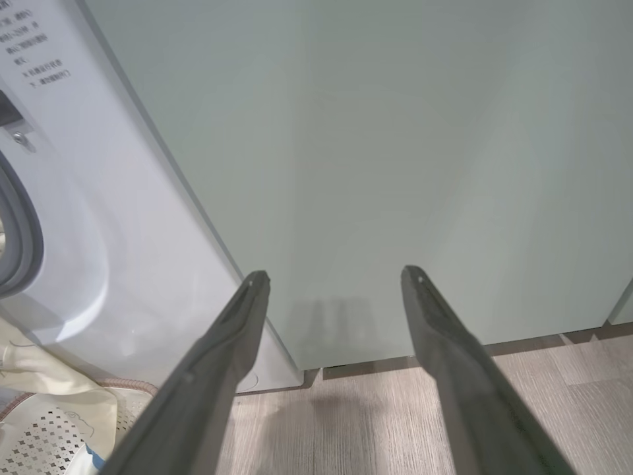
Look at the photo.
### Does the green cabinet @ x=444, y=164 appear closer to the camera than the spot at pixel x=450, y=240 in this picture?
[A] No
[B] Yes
[B] Yes

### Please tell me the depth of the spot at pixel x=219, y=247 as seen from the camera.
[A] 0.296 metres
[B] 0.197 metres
[A] 0.296 metres

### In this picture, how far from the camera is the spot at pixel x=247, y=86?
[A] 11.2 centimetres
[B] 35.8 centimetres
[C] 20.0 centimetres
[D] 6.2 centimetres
[C] 20.0 centimetres

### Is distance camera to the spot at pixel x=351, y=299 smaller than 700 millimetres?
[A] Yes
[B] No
[A] Yes

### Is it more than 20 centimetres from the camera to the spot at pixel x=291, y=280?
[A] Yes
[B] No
[A] Yes

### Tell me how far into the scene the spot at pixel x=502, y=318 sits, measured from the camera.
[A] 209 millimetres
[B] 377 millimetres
[B] 377 millimetres

